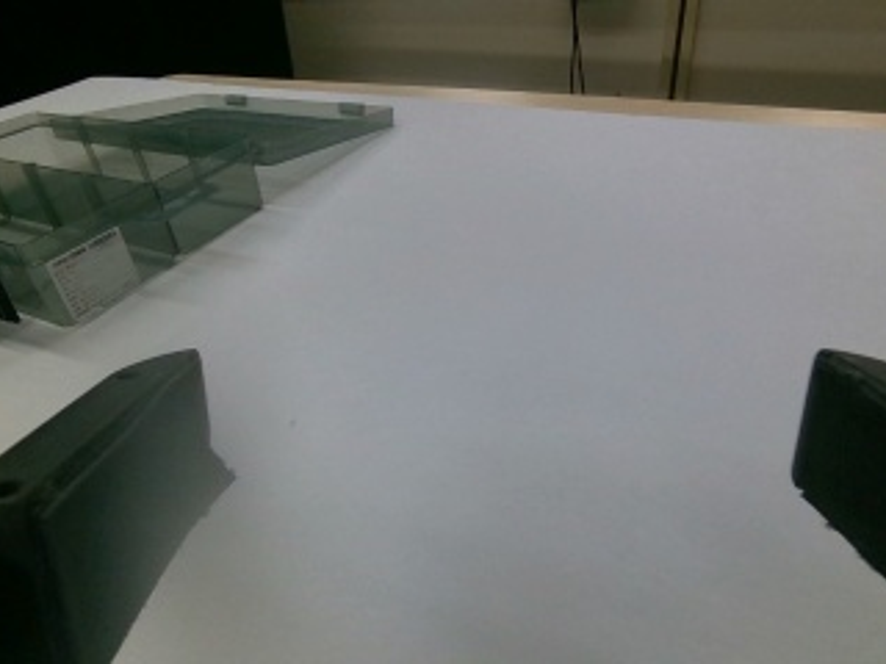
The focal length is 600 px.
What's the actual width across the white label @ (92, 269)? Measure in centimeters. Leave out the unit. 3.2
